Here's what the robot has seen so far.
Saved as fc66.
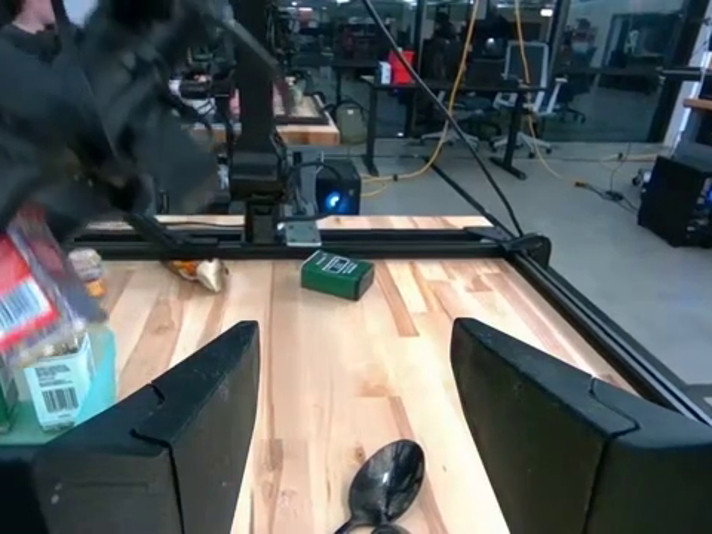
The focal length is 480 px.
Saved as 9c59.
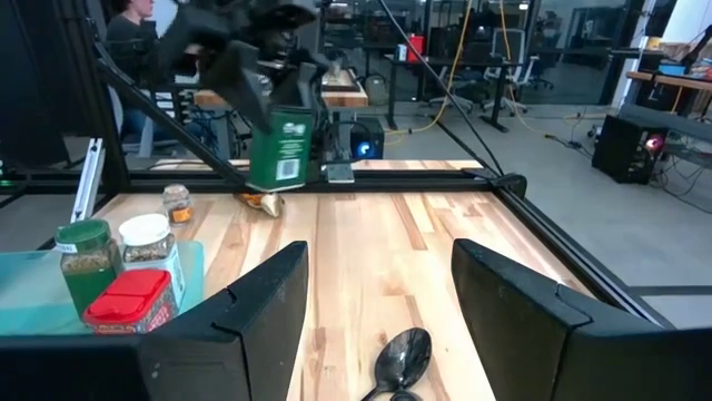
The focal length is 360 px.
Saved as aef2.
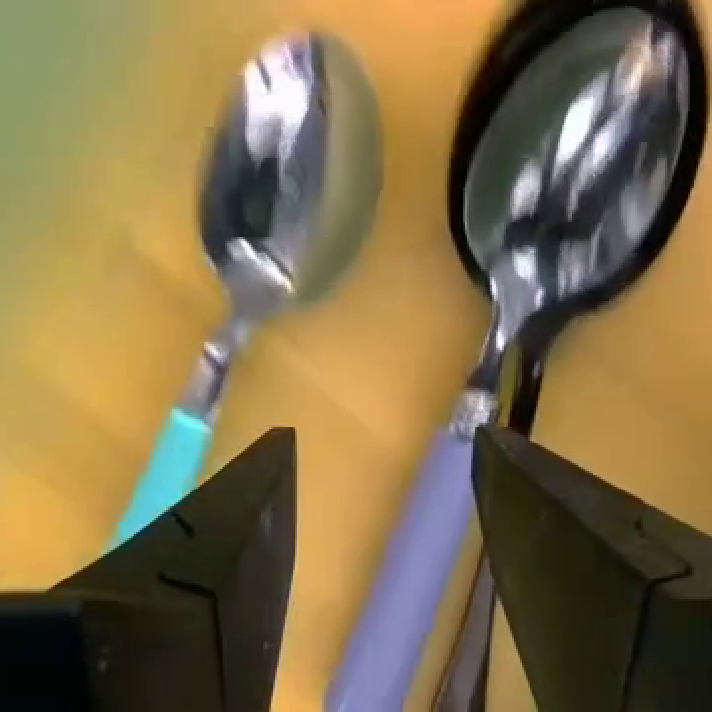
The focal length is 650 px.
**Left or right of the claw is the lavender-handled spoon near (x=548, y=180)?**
right

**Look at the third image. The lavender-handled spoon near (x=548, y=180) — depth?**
Close to 118 millimetres.

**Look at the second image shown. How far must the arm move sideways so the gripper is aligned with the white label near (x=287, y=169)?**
I'd say 76 millimetres left.

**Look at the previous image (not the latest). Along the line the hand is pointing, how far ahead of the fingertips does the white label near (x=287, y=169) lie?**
The white label near (x=287, y=169) is 246 millimetres ahead.

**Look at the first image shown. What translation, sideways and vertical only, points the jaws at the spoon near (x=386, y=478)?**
Roughly 36 millimetres right and 208 millimetres down.

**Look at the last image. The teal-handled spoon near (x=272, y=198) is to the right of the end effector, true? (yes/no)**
No

